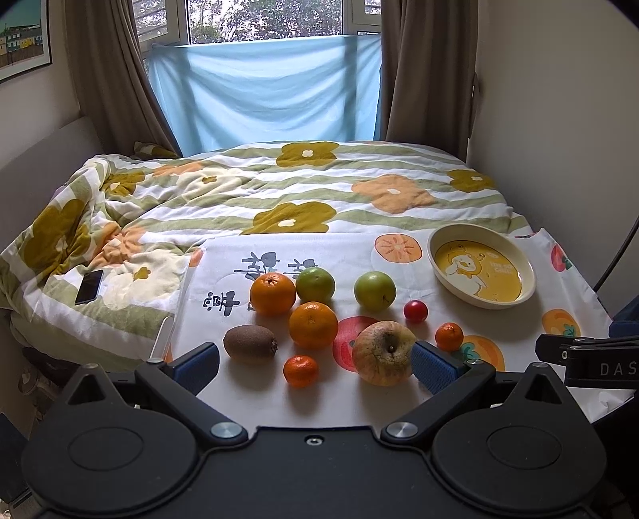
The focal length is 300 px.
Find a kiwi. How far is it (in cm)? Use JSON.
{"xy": [250, 343], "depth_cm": 32.1}
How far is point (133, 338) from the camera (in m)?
0.591
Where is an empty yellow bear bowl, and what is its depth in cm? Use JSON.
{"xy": [515, 276], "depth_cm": 42.1}
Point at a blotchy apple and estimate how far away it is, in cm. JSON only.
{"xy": [382, 353], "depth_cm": 28.2}
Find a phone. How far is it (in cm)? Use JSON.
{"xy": [89, 286], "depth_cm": 68.7}
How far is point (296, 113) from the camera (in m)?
1.490
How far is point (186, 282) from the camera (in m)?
0.427
